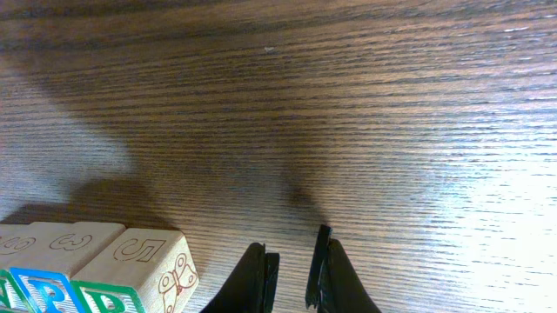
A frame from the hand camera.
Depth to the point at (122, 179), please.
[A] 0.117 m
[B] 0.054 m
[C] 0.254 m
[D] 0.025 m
[A]
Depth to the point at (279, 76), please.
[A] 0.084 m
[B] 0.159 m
[A]
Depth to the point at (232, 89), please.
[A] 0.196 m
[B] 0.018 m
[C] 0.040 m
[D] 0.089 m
[D]
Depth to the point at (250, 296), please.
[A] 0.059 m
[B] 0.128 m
[A]
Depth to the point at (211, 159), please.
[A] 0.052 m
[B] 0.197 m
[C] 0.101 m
[C]
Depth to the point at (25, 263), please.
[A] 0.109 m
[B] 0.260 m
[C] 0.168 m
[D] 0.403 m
[A]
